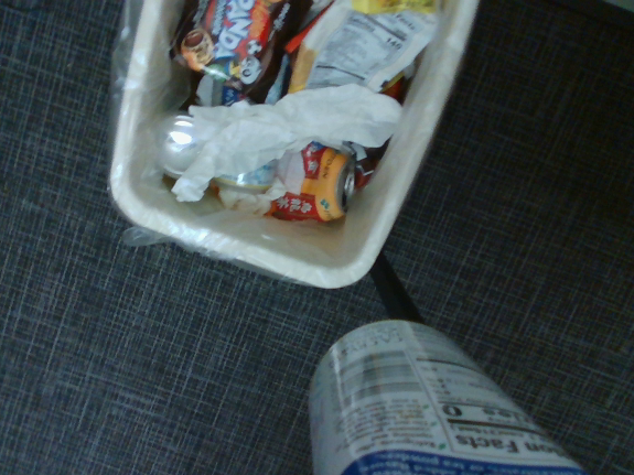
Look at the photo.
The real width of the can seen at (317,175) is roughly 2.7 inches.
